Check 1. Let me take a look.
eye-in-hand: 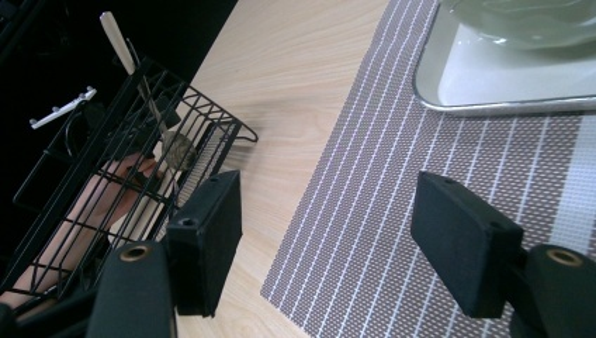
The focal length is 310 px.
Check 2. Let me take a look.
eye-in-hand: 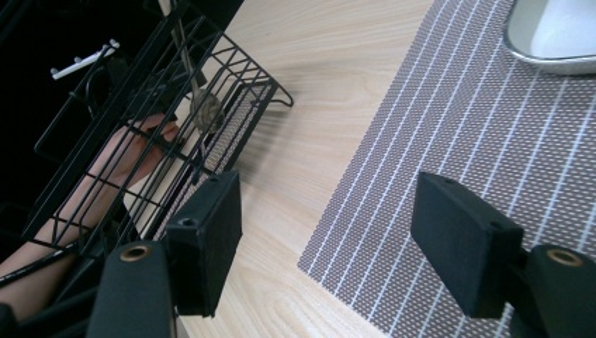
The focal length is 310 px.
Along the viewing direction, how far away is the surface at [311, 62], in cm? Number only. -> 32.0
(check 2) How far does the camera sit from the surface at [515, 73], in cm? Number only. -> 16.2
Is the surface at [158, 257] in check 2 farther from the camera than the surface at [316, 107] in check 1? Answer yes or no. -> No
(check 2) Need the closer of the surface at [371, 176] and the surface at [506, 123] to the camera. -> surface at [506, 123]
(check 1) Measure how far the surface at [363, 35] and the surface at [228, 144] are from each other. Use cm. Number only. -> 16.4
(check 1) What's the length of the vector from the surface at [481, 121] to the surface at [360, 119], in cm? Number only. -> 8.6
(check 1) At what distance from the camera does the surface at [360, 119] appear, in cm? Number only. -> 23.2
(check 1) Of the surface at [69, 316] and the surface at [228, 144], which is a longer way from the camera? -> surface at [228, 144]
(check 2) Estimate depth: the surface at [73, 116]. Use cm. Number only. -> 97.4
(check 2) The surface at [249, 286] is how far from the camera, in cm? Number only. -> 22.6
